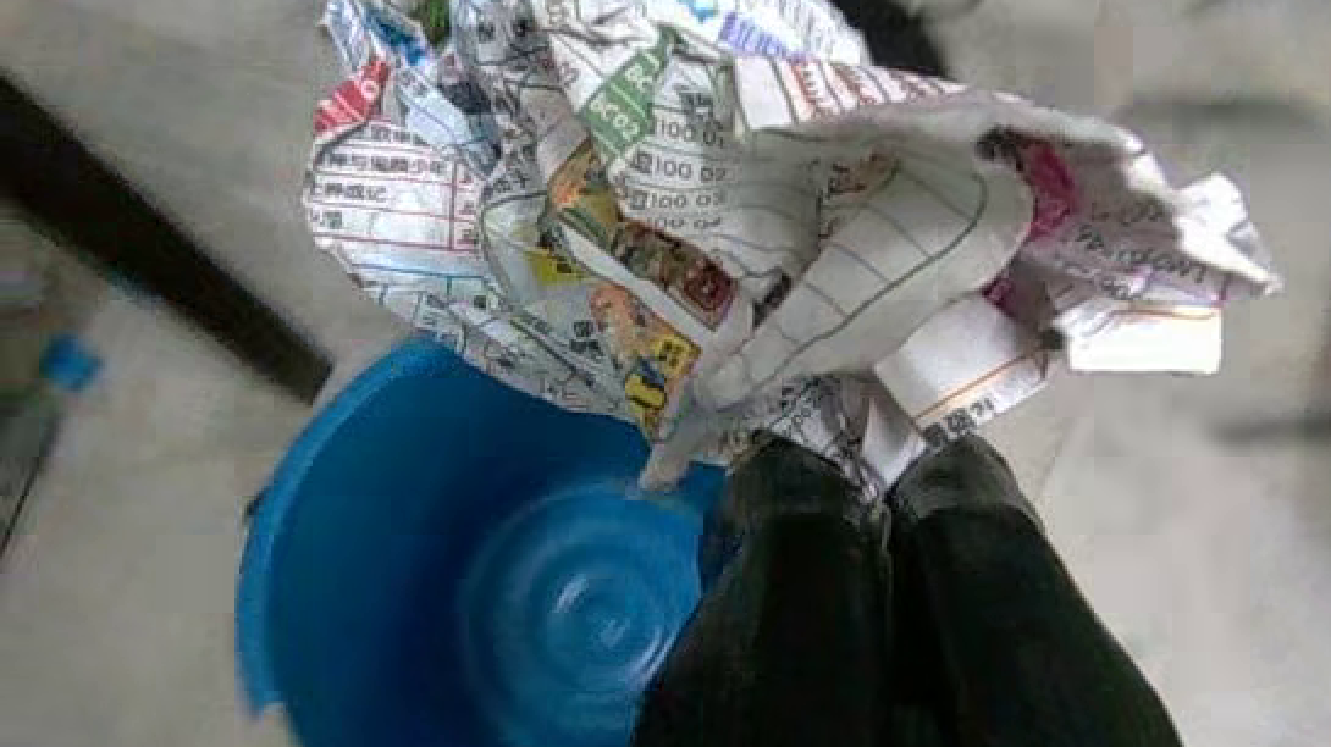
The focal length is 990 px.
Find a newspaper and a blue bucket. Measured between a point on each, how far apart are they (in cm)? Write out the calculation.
Newspaper: at (653, 196), depth ≈ 8.2 cm
Blue bucket: at (470, 594), depth ≈ 63.1 cm
Difference in the image plane ≈ 22.8 cm
Depth difference = 63.1 − 8.2 = 54.9 cm
Straight-line distance = √(difference in the image plane² + depth difference²) = √(22.8² + 54.9²) = 59.4 cm
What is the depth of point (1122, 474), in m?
0.712
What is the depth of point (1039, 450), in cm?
71.0
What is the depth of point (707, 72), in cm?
8.6
